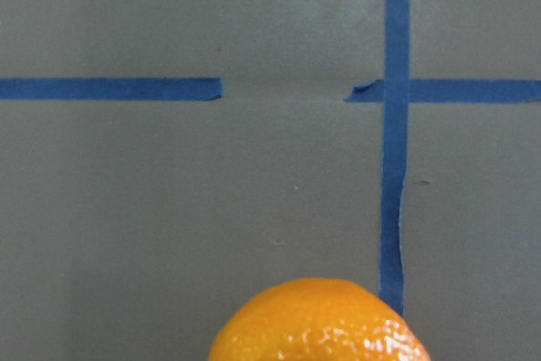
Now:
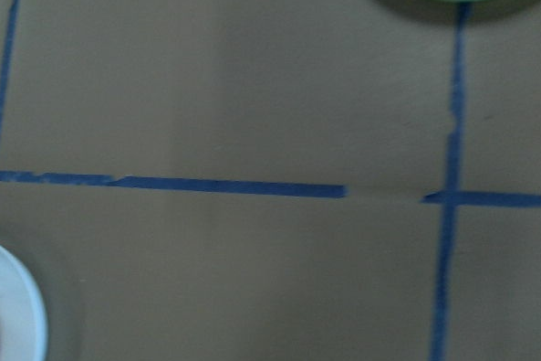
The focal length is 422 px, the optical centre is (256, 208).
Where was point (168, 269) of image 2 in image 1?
out of view
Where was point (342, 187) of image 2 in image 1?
[217, 82]
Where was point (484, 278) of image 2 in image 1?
[457, 224]
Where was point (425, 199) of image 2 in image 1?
[355, 96]
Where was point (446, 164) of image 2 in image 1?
[388, 36]
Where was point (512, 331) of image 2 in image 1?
[505, 312]
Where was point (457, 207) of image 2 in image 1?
[409, 105]
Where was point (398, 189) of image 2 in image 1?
[310, 81]
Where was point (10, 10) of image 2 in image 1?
out of view
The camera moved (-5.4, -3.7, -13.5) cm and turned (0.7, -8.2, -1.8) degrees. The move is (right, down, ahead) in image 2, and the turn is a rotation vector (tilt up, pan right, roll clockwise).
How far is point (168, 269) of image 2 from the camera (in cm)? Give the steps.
Match in image 1: out of view, so can't triangulate
Estimated depth ≈ 34.3 cm
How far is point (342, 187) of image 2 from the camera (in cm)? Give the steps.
Match in image 1: (217, 82)
Lens distortion: small
With the camera's turn undone = (217, 82) rotated by (-0.7, 8.2, 1.8) degrees = (281, 88)
Disparity in y = 88 − 187 = -99 px
Pixels from centre = 88 − 208 = -120 px
Depth = (focal length × move down − pixels from centre × move ahead) ÷ disparity = (422 × (-3.7) − (-120) × (-13.5)) ÷ (-99) = (-1561.4 − 1620) ÷ (-99) = -3181.4 ÷ (-99) = 32.1 cm
